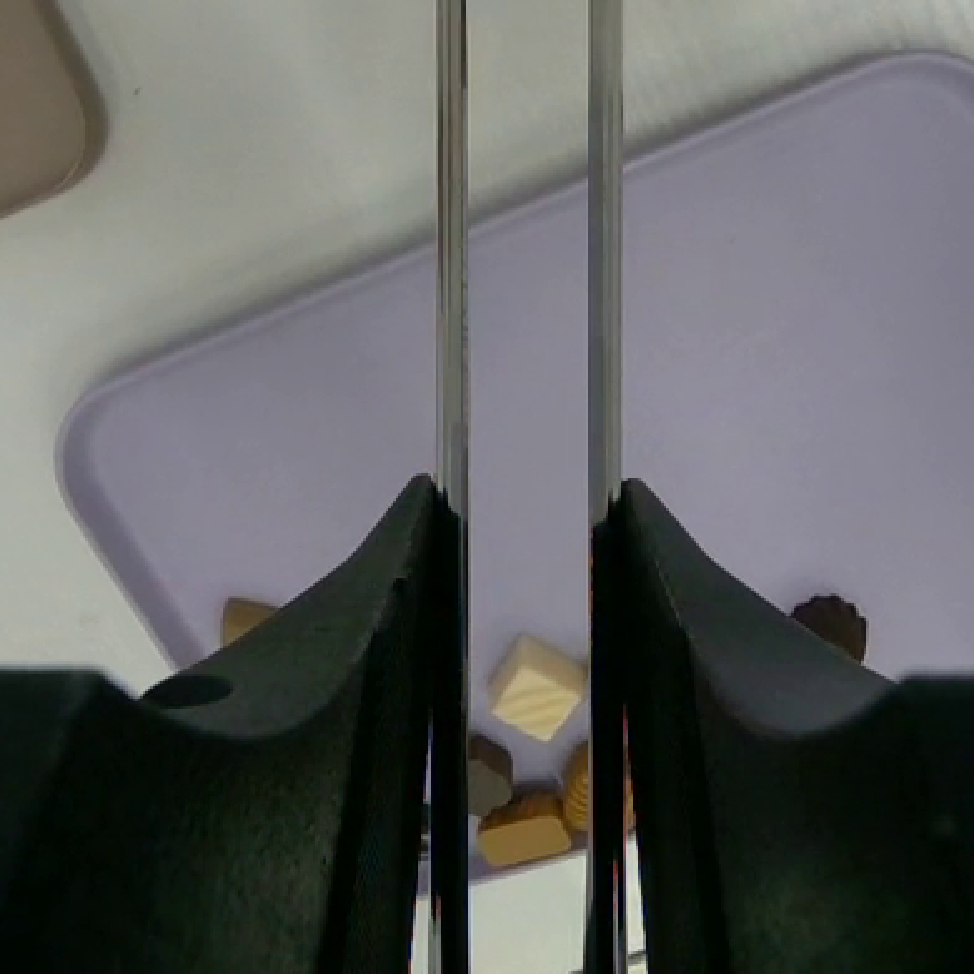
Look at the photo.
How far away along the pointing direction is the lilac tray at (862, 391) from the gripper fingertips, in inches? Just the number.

4.2

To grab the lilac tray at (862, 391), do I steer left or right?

right

